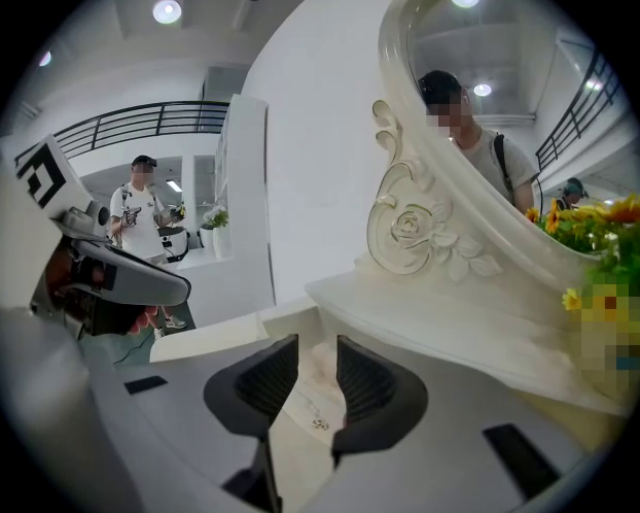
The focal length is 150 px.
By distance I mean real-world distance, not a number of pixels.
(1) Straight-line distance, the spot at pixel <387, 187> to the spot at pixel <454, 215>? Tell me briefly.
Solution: About 11.3 cm apart.
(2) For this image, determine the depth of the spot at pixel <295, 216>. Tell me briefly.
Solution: About 66.6 cm from the camera.
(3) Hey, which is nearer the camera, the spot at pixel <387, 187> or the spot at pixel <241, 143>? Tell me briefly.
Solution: The nearer one is the spot at pixel <387, 187>.
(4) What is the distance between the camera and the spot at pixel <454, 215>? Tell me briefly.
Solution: Approximately 16.7 cm.
